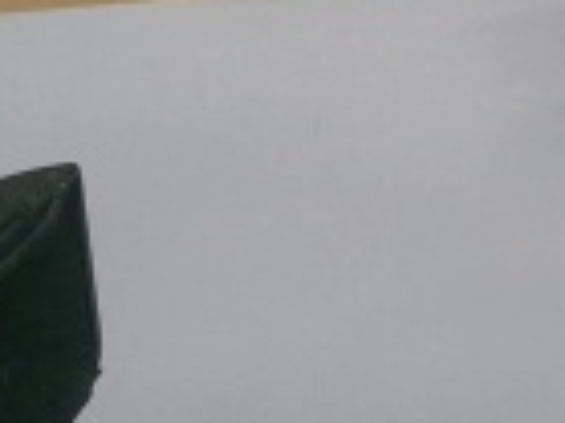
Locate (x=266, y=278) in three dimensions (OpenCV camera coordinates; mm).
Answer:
(-4, 20, 269)

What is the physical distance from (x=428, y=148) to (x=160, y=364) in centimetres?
13.6

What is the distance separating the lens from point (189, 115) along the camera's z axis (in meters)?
0.346

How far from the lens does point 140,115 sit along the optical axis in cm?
34.6

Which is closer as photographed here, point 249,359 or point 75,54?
point 249,359

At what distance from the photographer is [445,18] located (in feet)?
1.386

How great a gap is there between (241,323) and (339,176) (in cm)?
7.9

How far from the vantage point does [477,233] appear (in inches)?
11.24

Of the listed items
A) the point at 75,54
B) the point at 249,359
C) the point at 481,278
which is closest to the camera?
the point at 249,359

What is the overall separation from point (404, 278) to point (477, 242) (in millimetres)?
31

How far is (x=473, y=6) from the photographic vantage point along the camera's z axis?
0.435 metres

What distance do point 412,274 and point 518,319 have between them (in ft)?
0.116

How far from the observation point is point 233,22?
0.416 meters

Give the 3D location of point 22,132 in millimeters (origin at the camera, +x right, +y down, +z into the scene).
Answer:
(-92, -29, 335)

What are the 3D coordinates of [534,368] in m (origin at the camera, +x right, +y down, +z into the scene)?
(0.069, 0.043, 0.237)

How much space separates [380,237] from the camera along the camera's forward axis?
0.284 meters

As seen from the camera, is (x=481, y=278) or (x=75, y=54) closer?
(x=481, y=278)

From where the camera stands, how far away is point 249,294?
26.4 centimetres

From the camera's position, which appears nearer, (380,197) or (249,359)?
(249,359)

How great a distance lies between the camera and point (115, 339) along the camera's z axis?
249 millimetres

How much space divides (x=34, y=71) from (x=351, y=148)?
0.138 m

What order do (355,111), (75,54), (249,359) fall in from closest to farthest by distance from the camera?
(249,359) → (355,111) → (75,54)
